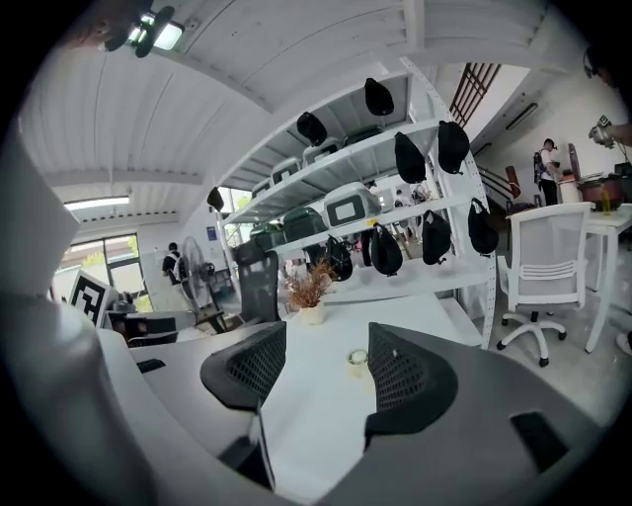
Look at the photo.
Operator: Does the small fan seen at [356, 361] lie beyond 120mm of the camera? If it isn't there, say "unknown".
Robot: Yes
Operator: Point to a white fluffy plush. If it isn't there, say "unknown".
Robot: unknown
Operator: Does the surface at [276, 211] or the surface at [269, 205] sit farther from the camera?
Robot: When the surface at [276, 211] and the surface at [269, 205] are compared by camera distance, the farther is the surface at [276, 211].
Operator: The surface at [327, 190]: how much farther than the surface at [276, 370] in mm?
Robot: Taking the surface at [276, 370] as the reference, the surface at [327, 190] is farther away by 1242mm.
